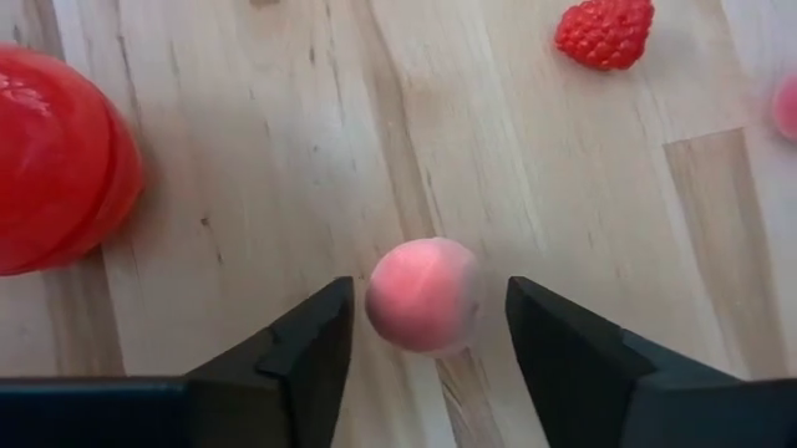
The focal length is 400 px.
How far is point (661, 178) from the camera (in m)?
0.135
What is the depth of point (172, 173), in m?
0.121
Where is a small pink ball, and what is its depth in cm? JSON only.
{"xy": [424, 295], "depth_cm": 9.5}
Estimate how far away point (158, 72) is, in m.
0.123
